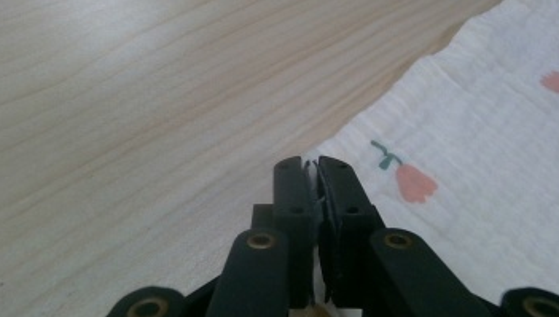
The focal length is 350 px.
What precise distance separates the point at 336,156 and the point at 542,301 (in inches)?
2.65

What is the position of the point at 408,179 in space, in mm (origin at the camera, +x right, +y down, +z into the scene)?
(42, 7, 114)

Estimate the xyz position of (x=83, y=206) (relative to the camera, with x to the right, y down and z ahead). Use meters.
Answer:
(-0.060, 0.015, 0.105)

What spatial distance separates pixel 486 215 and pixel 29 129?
153 millimetres

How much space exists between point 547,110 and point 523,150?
0.134ft

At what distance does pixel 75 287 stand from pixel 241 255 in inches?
2.32

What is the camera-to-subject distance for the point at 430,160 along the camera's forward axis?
123 mm

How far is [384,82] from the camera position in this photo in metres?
0.154

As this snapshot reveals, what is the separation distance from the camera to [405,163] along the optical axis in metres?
0.119

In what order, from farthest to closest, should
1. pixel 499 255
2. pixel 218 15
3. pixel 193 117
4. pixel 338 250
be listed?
pixel 218 15 → pixel 193 117 → pixel 499 255 → pixel 338 250

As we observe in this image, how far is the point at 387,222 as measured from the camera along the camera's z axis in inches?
3.95

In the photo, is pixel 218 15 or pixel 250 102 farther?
pixel 218 15

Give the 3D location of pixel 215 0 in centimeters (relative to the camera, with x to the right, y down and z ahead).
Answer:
(-3.0, -7.3, 16.1)

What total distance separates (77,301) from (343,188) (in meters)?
0.077

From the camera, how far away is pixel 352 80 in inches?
5.96

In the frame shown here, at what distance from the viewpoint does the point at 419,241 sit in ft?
0.230

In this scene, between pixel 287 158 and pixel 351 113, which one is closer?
pixel 287 158

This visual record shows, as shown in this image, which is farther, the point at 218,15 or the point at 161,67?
the point at 218,15

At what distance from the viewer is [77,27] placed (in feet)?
0.455

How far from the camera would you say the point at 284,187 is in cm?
8.7

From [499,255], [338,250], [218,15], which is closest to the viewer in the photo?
[338,250]

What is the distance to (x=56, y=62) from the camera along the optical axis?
0.129 m

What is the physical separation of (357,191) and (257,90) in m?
0.071
